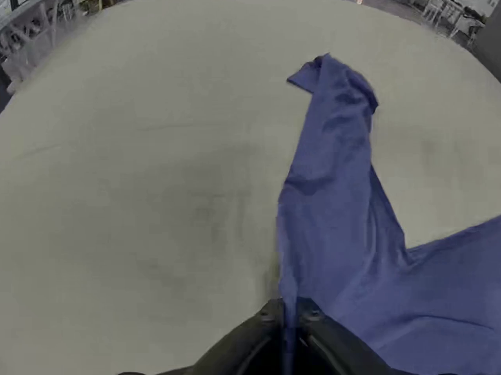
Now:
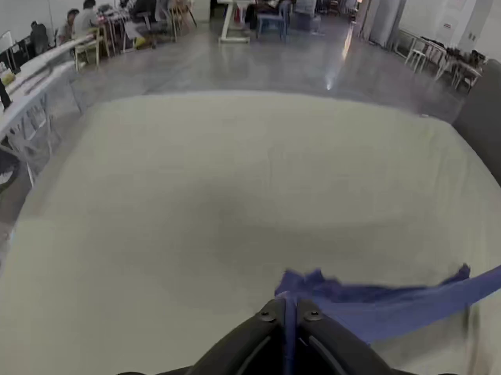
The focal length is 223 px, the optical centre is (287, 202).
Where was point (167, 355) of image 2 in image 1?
[137, 153]
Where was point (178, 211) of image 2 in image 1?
[188, 39]
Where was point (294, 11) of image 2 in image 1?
out of view
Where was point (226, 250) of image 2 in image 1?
[238, 58]
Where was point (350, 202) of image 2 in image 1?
[375, 52]
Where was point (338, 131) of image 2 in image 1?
[356, 16]
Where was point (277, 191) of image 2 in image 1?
[297, 32]
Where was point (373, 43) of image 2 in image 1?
out of view
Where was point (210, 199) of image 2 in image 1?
[223, 32]
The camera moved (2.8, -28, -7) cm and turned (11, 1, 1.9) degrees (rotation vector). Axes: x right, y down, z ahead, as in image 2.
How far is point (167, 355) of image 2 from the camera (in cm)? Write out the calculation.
In image 1: (137, 153)
Lens distortion: too large to triangulate
Depth ≈ 29.6 cm
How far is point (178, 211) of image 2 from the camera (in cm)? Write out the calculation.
In image 1: (188, 39)
Lens distortion: too large to triangulate
Depth ≈ 47.7 cm
